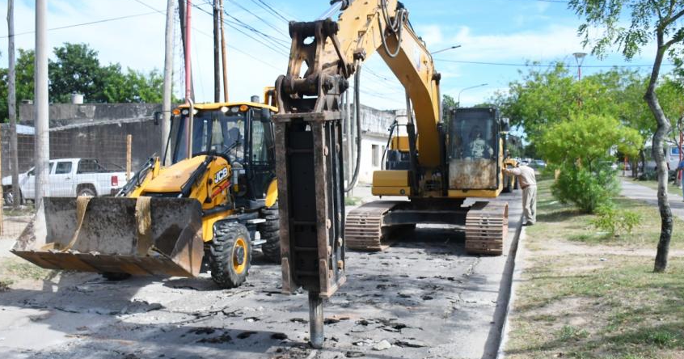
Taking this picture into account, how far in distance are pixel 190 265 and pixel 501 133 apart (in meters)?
7.95

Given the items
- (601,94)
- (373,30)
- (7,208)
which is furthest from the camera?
(601,94)

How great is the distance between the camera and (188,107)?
9.69 metres

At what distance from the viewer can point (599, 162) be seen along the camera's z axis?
17.2 metres

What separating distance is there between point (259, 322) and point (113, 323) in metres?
1.69

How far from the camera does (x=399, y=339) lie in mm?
6305

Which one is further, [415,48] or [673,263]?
[415,48]

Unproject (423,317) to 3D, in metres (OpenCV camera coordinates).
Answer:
(0.95, 1.61, 7.19)

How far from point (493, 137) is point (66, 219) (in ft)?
26.5

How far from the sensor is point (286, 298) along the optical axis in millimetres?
8044

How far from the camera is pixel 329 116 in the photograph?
540 centimetres

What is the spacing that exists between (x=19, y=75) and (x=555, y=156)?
48278 mm

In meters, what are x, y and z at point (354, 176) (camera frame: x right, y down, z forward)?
(0.17, -0.04, 8.23)

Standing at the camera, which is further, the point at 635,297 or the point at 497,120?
the point at 497,120

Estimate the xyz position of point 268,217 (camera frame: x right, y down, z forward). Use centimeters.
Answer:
(-119, 61, 999)

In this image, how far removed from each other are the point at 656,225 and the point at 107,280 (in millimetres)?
11699

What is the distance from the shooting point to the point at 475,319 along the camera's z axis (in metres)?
7.12

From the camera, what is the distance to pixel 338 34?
23.0 feet

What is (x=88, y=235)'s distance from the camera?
8230mm

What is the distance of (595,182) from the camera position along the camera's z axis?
54.6 ft

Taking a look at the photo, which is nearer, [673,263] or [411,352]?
[411,352]

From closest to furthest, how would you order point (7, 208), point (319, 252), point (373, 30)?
1. point (319, 252)
2. point (373, 30)
3. point (7, 208)

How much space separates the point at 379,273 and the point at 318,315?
166 inches
